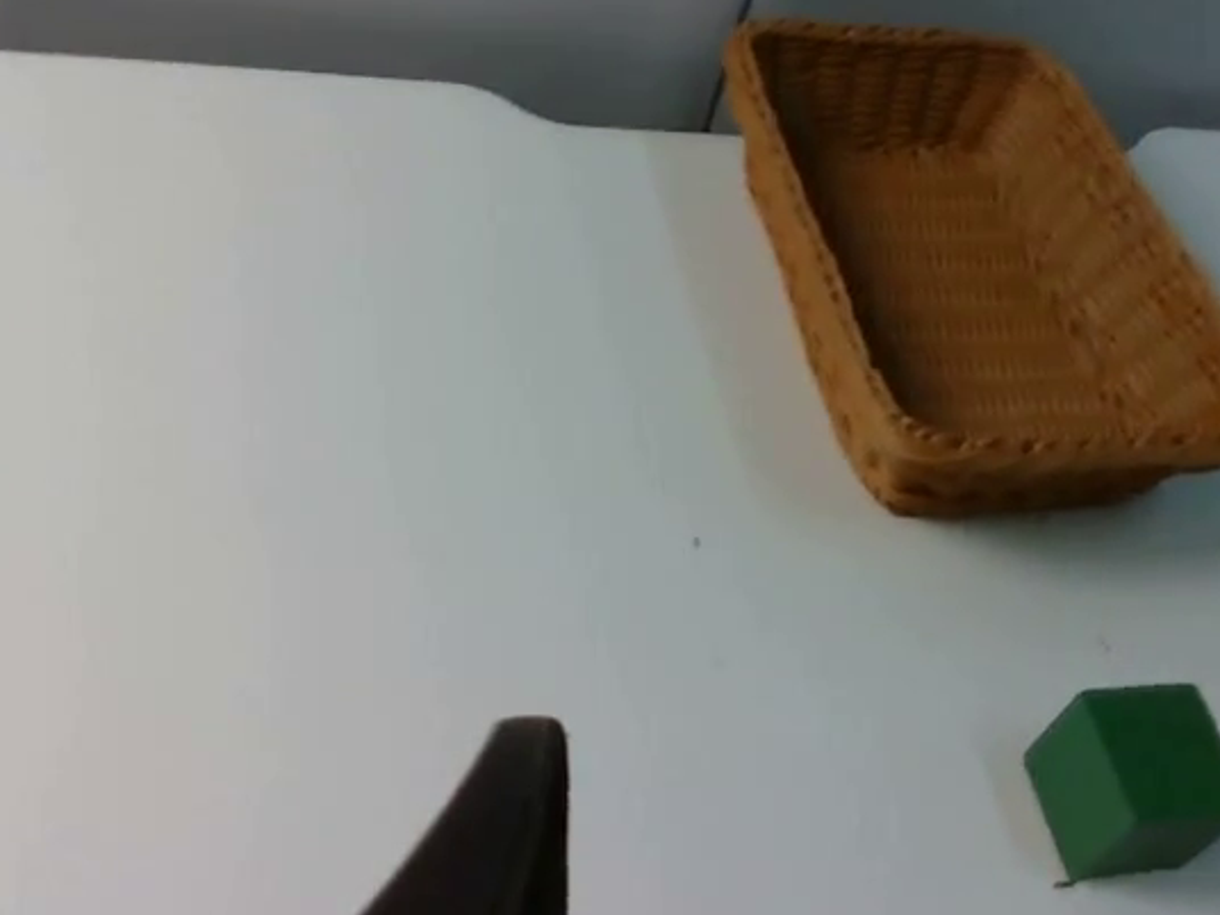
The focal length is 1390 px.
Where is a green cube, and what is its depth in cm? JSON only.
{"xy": [1134, 777], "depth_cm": 48.3}
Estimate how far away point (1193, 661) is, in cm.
59.4
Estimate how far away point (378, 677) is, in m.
0.501
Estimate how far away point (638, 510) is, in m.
0.578
